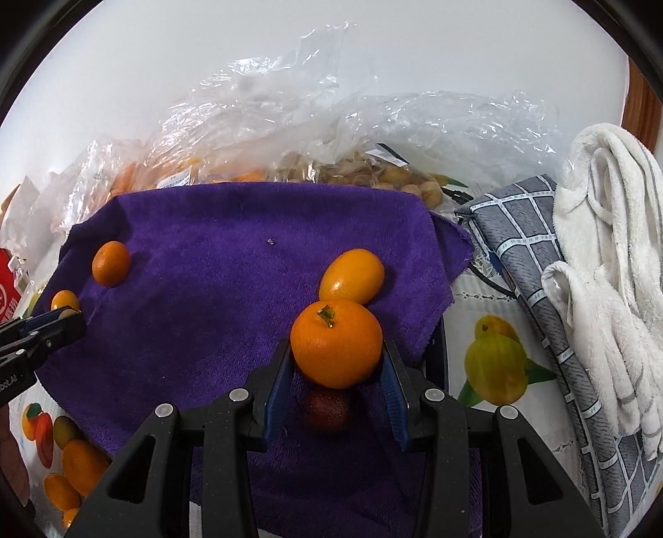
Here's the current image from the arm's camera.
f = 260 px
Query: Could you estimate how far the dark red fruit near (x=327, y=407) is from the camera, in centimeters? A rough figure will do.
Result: 10
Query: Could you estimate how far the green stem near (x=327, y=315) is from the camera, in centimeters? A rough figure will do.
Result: 10
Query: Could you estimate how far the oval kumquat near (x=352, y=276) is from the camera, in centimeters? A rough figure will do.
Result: 14
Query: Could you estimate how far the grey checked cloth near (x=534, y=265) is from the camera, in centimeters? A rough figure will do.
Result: 14
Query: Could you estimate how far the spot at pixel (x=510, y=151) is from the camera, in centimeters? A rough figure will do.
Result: 16
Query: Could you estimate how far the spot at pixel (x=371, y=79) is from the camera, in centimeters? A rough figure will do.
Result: 16
